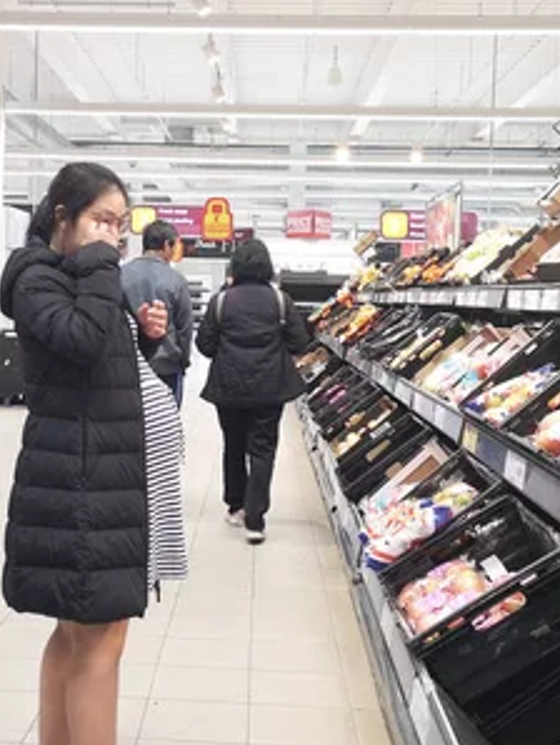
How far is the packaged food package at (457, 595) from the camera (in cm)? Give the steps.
Edge pixels: (400, 620), (497, 558)
Real span ~ 29.5 cm
Apparent span = sqrt((497 - 400)**2 + (620 - 558)**2) = 115 px
Focal length ~ 1030 px
Depth = focal length * real span / apparent span = 1030 * 29.5 / 115 = 264.2 cm
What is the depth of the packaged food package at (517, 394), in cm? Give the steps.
Edge pixels: (479, 417), (550, 363)
Real span ~ 25.6 cm
Apparent span = sqrt((550 - 479)**2 + (417 - 363)**2) = 89 px
Depth = focal length * real span / apparent span = 1030 * 25.6 / 89 = 296.3 cm
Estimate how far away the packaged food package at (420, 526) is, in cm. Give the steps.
Edge pixels: (364, 558), (471, 484)
Real span ~ 39.1 cm
Apparent span = sqrt((471 - 364)**2 + (558 - 484)**2) = 130 px
Depth = focal length * real span / apparent span = 1030 * 39.1 / 130 = 309.8 cm
